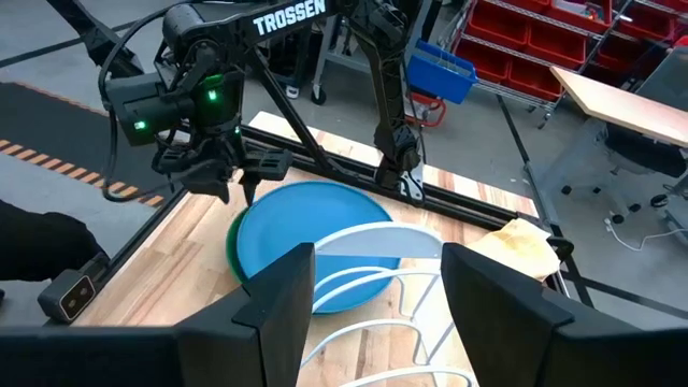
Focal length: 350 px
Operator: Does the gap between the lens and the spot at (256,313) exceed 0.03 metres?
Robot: Yes.
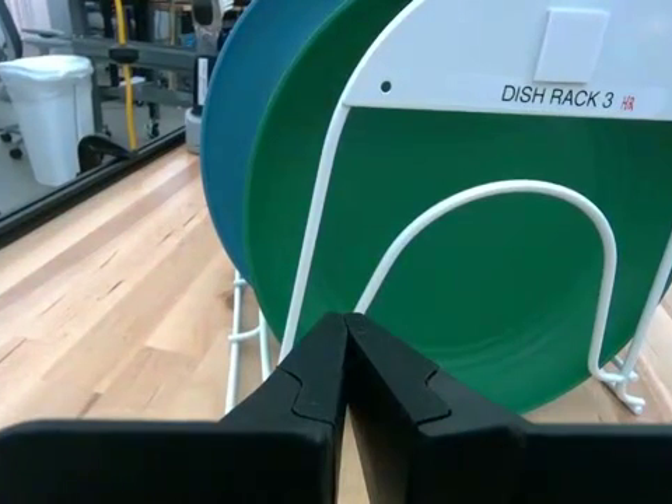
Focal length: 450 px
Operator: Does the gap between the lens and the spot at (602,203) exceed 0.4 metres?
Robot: No.
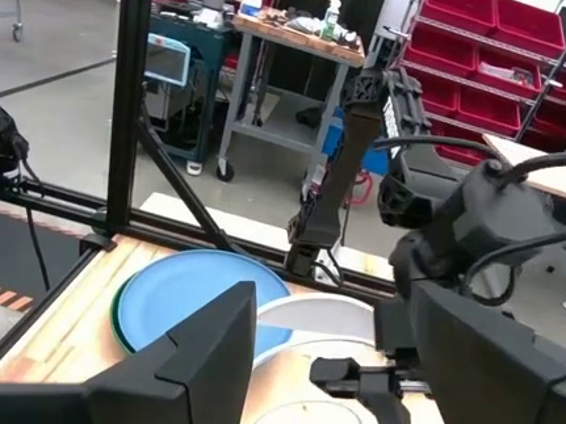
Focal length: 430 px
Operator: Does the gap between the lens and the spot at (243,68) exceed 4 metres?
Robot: No.
